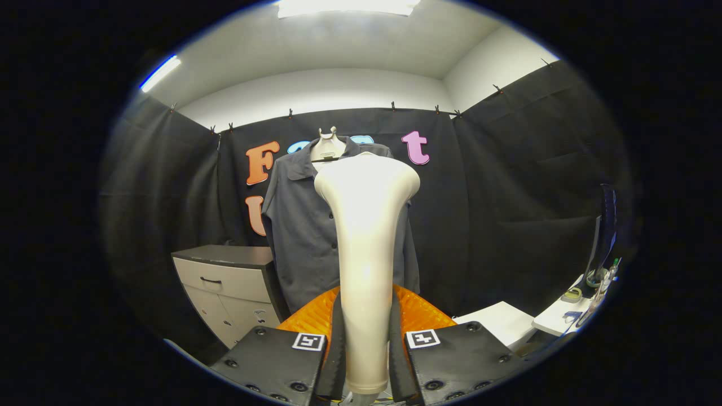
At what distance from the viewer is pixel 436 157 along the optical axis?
4.047ft

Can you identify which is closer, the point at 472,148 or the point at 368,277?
the point at 368,277

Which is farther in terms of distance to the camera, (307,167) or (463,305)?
(463,305)

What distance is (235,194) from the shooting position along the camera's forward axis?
3.897ft

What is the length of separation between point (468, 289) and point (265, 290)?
135.4cm

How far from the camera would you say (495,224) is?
1.020 metres

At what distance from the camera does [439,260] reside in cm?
118.2

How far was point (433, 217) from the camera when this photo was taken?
3.939 ft

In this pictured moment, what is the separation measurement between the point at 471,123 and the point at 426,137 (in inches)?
16.84

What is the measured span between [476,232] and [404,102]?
58.82 inches

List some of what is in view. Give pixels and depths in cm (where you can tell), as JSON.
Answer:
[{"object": "white hanger", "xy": [326, 145]}, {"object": "cream-white garment steamer", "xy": [365, 242]}, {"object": "dark grey short-sleeved shirt", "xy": [302, 225], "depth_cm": 53.0}, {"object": "monitor", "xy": [603, 237]}, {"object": "white table", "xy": [501, 321]}]

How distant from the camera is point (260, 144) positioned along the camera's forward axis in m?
1.189

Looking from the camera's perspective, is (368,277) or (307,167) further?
(307,167)

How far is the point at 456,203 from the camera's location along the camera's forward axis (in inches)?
47.53

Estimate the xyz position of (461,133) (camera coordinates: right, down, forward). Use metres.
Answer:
(0.786, -0.725, 1.244)

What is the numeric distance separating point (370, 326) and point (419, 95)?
2132mm

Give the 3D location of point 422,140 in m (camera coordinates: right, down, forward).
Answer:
(0.421, -0.597, 1.232)

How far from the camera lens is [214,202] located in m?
1.089
